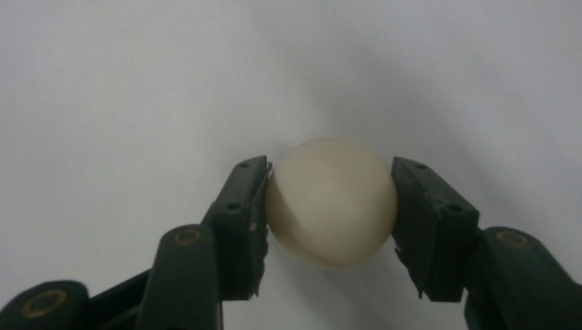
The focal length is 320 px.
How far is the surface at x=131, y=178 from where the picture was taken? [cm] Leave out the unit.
13.6
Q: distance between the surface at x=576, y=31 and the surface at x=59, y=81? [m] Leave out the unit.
0.230
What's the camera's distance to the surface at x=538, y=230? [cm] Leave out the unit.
12.9
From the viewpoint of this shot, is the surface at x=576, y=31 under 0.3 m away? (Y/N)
Y
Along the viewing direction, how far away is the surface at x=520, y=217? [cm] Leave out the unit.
13.0
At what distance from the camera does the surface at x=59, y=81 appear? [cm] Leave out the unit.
14.3
